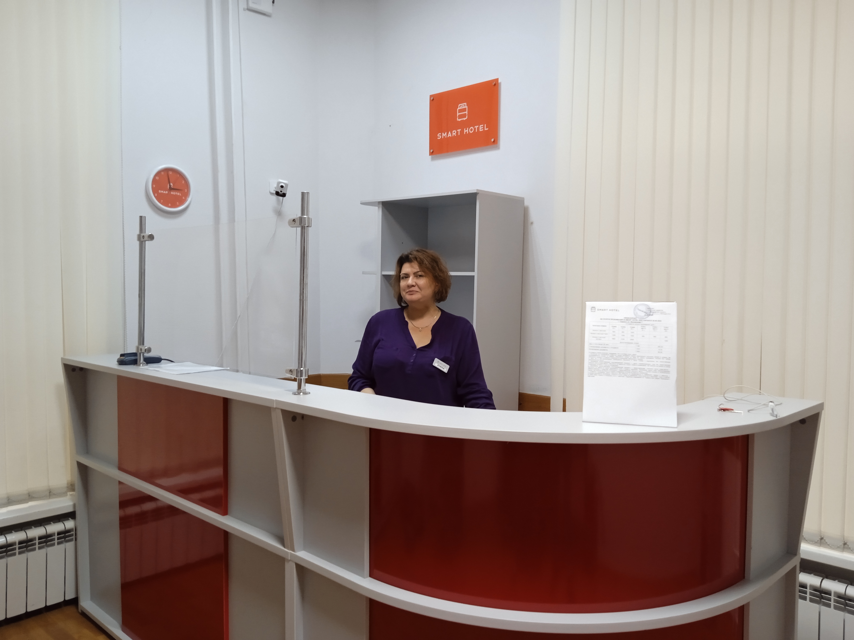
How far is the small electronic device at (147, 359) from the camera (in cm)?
278.1
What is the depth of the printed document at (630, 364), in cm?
165.9
